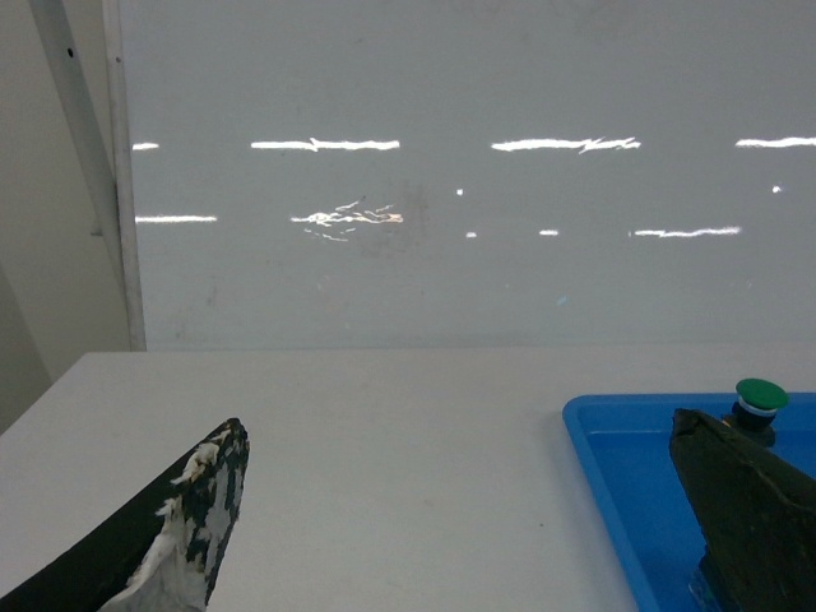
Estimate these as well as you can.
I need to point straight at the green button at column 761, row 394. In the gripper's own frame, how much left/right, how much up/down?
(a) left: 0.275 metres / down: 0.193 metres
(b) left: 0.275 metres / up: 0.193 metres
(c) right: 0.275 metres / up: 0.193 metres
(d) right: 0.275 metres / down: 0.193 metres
(d) right: 0.275 metres / down: 0.193 metres
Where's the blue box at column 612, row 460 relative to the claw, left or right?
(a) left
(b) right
(b) right
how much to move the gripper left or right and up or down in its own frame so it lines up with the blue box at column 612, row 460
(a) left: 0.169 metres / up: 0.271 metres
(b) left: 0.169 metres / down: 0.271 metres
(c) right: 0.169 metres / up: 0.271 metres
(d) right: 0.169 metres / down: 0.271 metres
(d) right: 0.169 metres / down: 0.271 metres
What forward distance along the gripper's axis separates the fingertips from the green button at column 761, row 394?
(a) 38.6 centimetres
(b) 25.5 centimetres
(b) 25.5 centimetres
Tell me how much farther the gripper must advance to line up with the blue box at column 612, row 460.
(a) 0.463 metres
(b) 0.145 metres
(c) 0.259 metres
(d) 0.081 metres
(c) 0.259 metres
